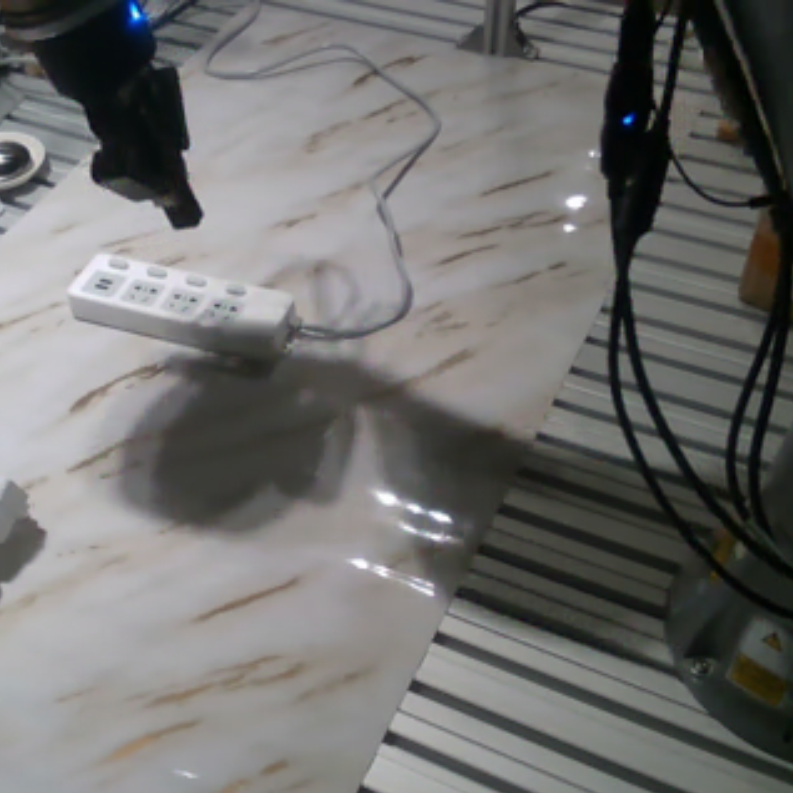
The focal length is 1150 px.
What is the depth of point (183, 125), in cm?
82.9
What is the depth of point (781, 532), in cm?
68.8
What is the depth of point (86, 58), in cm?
72.1
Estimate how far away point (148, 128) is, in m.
0.774
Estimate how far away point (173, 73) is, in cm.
82.1
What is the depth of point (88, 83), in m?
0.733
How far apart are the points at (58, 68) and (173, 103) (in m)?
0.111
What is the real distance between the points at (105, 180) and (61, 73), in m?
0.072
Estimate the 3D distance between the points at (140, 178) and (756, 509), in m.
0.452
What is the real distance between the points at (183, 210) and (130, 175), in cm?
7.6
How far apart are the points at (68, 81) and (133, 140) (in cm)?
5.8
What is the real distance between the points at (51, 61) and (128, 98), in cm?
5.8
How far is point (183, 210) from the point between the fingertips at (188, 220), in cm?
2.1
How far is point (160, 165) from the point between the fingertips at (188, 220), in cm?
6.2
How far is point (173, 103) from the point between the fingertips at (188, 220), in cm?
8.4
